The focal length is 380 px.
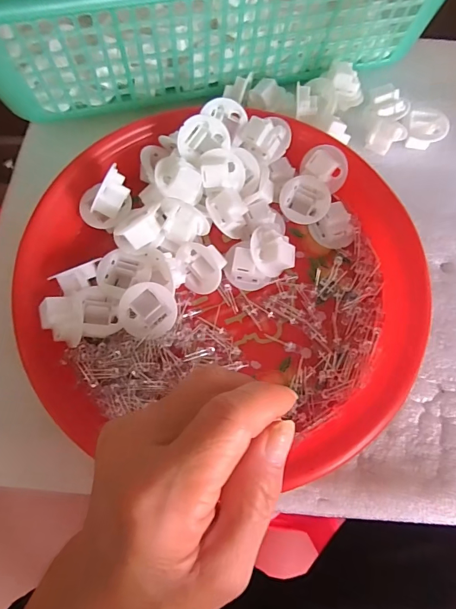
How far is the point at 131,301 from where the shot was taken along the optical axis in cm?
22.0

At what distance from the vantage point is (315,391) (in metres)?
0.224

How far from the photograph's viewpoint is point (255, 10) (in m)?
0.231

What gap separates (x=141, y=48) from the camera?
237mm

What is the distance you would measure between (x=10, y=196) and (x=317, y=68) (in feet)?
0.821

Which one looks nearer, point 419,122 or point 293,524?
point 419,122

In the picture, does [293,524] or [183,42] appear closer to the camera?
[183,42]

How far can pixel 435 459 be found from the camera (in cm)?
22.2

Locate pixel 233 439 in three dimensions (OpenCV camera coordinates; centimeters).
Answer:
(0.2, 4.8, 13.5)

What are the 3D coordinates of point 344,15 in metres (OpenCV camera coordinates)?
(0.077, -0.190, 0.250)

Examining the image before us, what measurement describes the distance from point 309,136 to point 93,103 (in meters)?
0.155

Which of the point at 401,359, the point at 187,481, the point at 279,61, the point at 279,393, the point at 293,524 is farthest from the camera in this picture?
the point at 293,524

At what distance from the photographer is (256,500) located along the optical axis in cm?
14.4

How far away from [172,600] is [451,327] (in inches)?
8.58

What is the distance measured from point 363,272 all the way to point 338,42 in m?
0.168

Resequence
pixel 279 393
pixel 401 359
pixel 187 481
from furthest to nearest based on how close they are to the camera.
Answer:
pixel 401 359 > pixel 279 393 > pixel 187 481

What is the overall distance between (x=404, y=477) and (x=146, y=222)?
8.28 inches

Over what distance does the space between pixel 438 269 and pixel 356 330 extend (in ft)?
0.260

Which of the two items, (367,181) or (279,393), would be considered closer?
(279,393)

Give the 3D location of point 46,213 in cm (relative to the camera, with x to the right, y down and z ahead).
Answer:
(-11.0, -5.5, 23.0)

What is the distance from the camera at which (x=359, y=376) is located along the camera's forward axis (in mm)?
228

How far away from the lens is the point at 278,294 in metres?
0.243

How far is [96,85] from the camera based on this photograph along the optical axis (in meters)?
0.257
